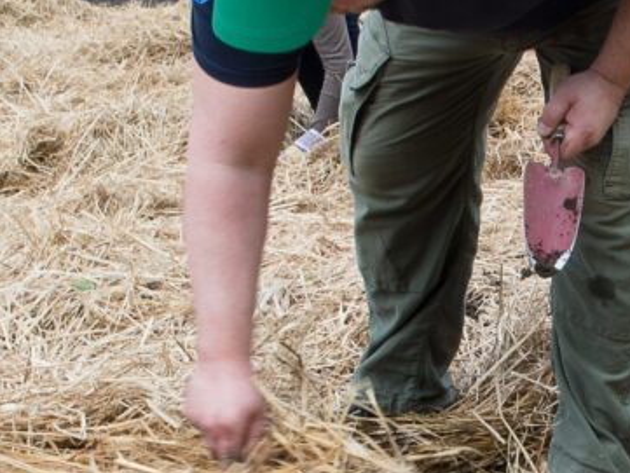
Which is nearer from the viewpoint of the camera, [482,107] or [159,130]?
[482,107]

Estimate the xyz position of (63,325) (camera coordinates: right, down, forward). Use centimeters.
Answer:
(-60, 22, 368)

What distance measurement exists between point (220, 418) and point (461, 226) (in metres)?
1.08

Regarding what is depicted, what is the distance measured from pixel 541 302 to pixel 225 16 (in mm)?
1806

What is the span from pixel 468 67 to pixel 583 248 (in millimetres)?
359

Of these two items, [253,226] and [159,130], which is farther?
[159,130]

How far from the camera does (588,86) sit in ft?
6.94

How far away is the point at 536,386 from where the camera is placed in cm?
293

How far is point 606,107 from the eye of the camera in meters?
2.12

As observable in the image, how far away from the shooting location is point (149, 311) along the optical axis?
370 centimetres

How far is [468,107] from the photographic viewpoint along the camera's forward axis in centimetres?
244

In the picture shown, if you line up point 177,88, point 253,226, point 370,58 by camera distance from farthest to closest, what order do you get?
point 177,88 → point 370,58 → point 253,226

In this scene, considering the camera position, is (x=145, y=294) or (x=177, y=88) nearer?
(x=145, y=294)

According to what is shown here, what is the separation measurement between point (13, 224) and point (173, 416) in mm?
2071

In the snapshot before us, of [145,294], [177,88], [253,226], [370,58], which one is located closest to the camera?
[253,226]

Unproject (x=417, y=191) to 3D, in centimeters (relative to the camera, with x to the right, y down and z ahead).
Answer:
(19, -8, 254)

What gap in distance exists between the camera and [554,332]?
8.00ft

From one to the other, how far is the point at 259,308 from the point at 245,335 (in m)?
1.82

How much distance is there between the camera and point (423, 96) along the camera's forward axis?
237 cm

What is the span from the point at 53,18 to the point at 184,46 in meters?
2.22

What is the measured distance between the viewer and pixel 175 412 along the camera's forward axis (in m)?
2.59

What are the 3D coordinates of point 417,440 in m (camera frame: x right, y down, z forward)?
(0.20, 0.39, 2.72)

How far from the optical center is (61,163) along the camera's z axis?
5.31 meters
